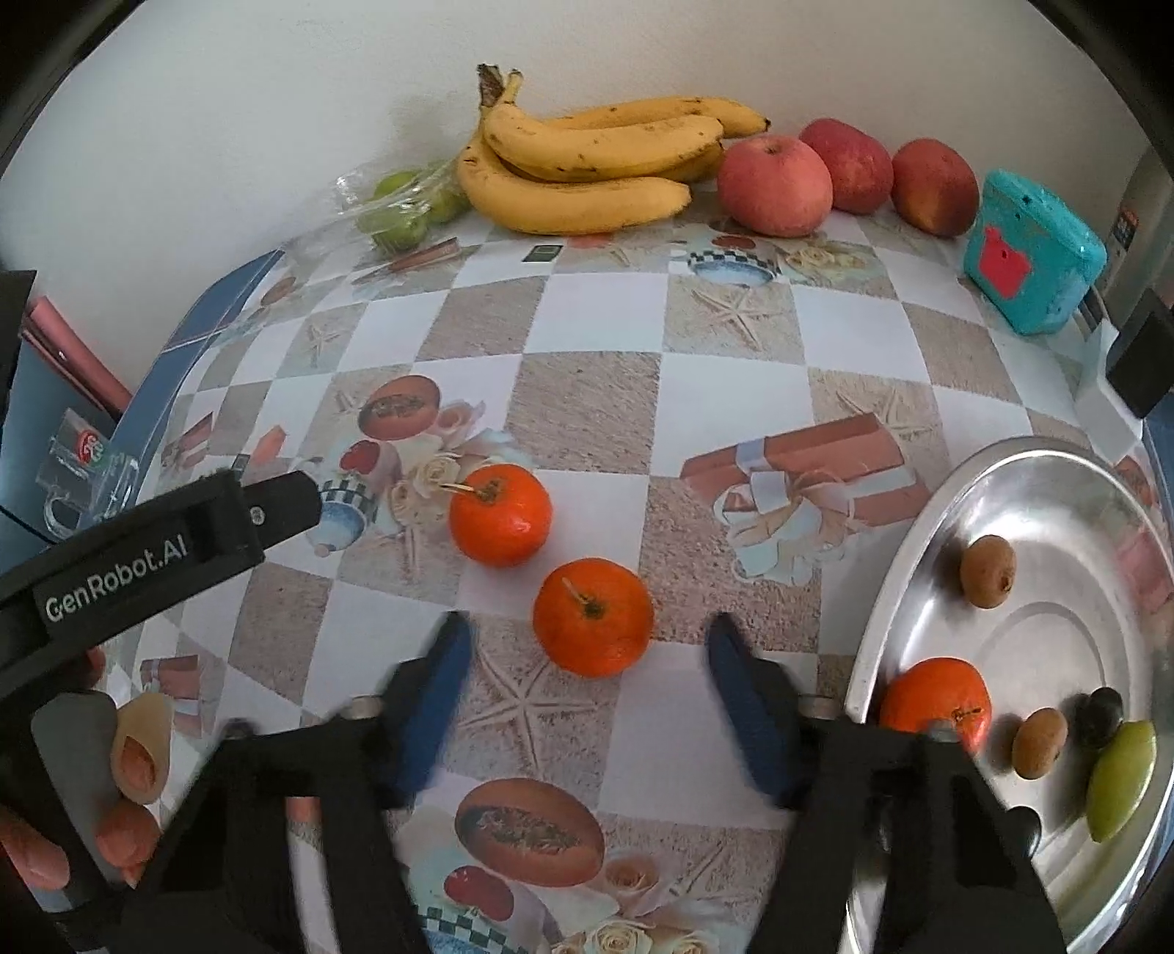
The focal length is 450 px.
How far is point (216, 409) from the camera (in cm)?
26.6
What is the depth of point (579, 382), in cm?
19.5
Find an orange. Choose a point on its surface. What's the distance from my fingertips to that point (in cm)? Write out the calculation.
Where the fingertips would meet: pixel (588, 628), depth ≈ 12.9 cm
Orange: pixel (593, 607), depth ≈ 12.5 cm
Forward = object depth - fingertip depth = 12.5 - 12.9 = -0.4 cm
Right of the fingertips ≈ 0.1 cm
Down from the fingertips ≈ -0.7 cm
Straight-line distance = √(forward² + right² + down²) = √((-0.4)² + 0.1² + (-0.7)²) = 0.8 cm
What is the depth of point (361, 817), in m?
0.048
